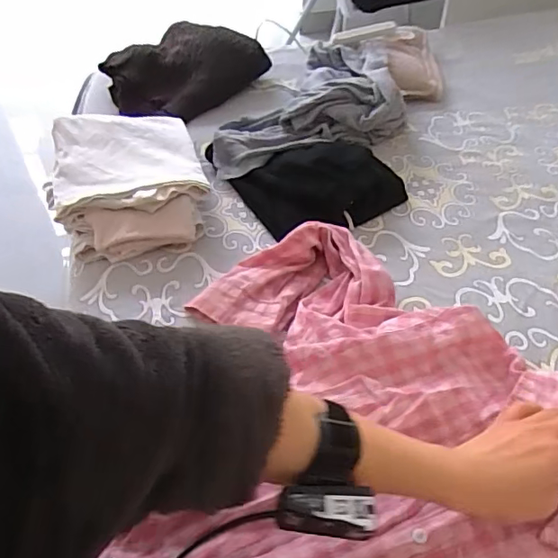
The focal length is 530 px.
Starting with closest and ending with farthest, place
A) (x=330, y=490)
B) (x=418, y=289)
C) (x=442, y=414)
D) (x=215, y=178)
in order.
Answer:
(x=330, y=490), (x=442, y=414), (x=418, y=289), (x=215, y=178)

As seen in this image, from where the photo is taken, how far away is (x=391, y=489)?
1.365 feet

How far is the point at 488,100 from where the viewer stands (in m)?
1.04

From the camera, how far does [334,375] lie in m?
0.53

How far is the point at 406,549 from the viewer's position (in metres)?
0.45

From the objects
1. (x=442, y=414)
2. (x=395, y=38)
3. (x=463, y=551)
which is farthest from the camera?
(x=395, y=38)

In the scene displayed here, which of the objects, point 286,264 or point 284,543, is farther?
point 286,264

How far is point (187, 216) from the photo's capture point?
713mm

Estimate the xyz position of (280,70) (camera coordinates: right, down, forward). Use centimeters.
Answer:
(0.3, -41.1, 103.9)

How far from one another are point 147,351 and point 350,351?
25.1 cm

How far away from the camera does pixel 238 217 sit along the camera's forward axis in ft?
2.50

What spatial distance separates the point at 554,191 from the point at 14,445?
2.570 ft

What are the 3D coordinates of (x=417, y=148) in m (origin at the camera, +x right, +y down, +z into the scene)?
(0.228, -0.215, 0.870)

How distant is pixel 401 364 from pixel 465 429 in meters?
0.09

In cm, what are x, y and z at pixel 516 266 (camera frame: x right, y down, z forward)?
(30.7, -1.6, 68.3)

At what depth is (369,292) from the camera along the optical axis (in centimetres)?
60.9

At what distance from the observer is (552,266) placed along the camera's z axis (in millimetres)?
685

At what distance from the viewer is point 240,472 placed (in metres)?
0.35

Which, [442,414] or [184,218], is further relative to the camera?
[184,218]

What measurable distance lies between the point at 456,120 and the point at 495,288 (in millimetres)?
396

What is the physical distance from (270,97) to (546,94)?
53.1cm

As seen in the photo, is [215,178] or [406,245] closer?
[406,245]

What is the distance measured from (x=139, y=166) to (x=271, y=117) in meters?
0.25
